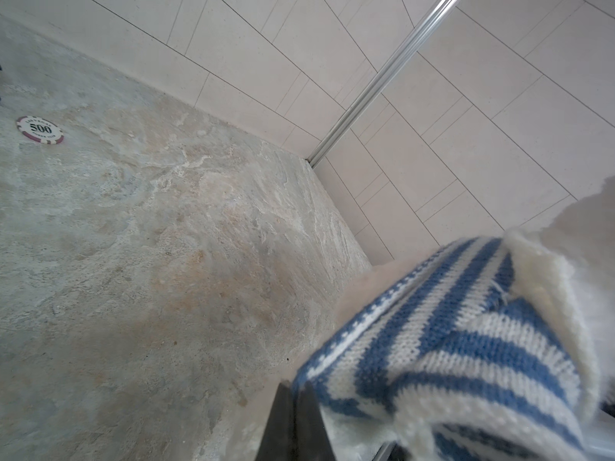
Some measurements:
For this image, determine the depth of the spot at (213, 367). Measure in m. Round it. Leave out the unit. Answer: 0.27
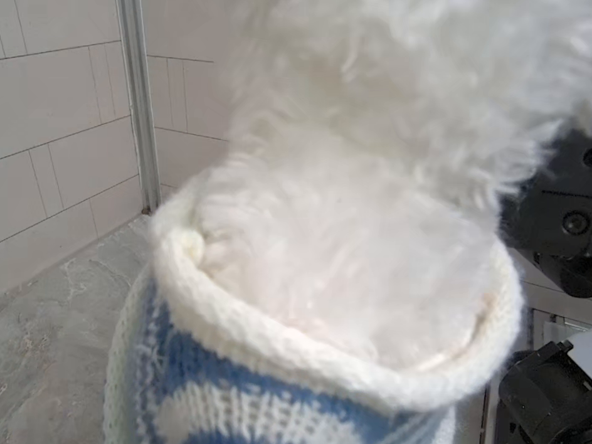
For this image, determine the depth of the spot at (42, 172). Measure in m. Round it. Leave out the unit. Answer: 0.70
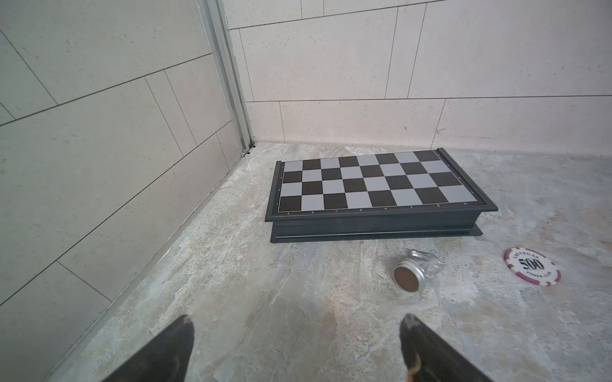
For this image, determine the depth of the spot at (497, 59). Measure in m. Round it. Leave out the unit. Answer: 0.32
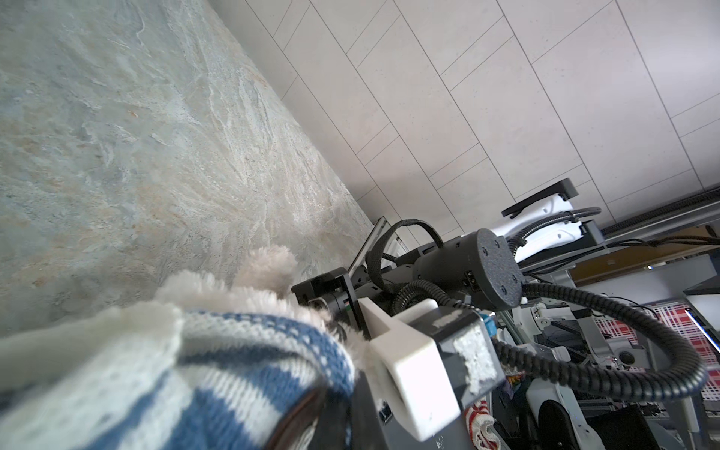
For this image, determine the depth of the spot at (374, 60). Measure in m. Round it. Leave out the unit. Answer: 0.57
